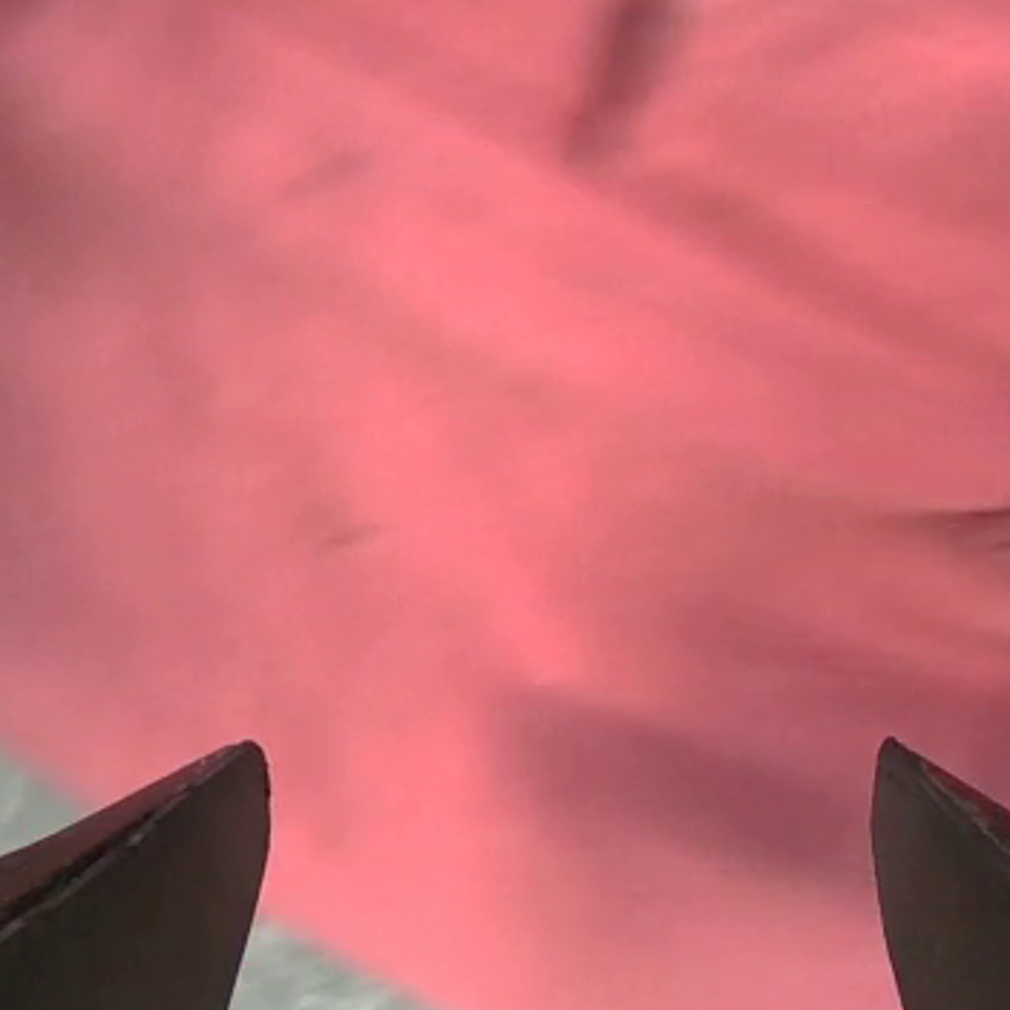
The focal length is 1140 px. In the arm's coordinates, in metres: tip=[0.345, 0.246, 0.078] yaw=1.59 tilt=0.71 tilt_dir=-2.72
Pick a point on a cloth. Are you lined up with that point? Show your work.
Cloth: at (576, 392)
Going straight down, the gripper lands at: (690, 658)
Gap right in the picture: about -0.022 m
Gap up in the picture: about 0.047 m
Picture right, in the arm's axes = (cos(yaw), sin(yaw)) = (cos(1.59), sin(1.59)) = (-0.019, 1.000)
Picture up, in the arm's axes = (-sin(yaw), cos(yaw)) = (-1.000, -0.019)
Move = gap right * picture right + gap up * picture up = -0.022 * (-0.019, 1.000) + 0.047 * (-1.000, -0.019) = (-0.047, -0.023) m
New position = tip + move = (0.345, 0.246) + (-0.047, -0.023) = (0.298, 0.223) m
Length of the move = sqrt((-0.047)^2 + (-0.023)^2) = 0.052 m
Lined up (within 0.02 m)? 0.052 >= 0.02, so no
